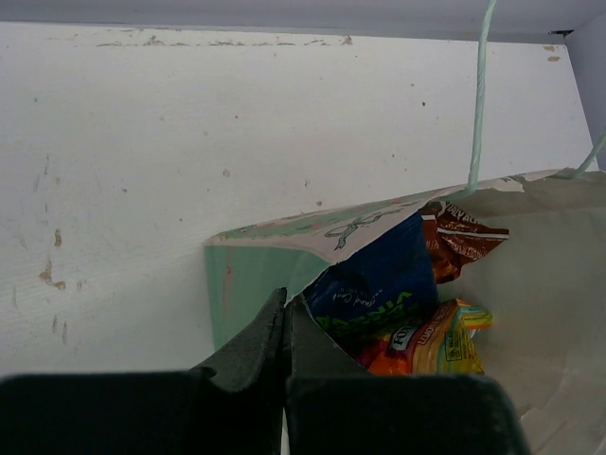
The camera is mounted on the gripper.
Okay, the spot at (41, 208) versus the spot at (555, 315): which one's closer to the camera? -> The spot at (555, 315)
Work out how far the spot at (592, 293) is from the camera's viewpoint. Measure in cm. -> Roughly 22.4 cm
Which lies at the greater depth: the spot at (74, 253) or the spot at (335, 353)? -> The spot at (74, 253)
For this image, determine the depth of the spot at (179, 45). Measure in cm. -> Roughly 38.5 cm
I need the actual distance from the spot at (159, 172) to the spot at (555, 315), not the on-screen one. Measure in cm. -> Roughly 34.9 cm
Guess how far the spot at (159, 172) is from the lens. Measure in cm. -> Roughly 36.0 cm
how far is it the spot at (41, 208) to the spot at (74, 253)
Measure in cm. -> Roughly 4.8 cm
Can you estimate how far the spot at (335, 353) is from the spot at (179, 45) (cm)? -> Roughly 39.9 cm
